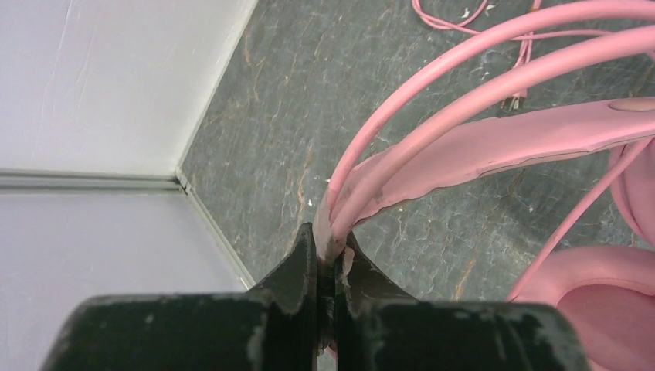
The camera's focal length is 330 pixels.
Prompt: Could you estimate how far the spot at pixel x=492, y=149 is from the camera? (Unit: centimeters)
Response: I'd say 9.8cm.

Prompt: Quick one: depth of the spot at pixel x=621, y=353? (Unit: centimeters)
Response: Around 16.2cm.

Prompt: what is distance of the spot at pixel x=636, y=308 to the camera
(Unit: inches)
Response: Roughly 6.6in from the viewpoint.

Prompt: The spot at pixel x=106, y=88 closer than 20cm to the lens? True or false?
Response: false

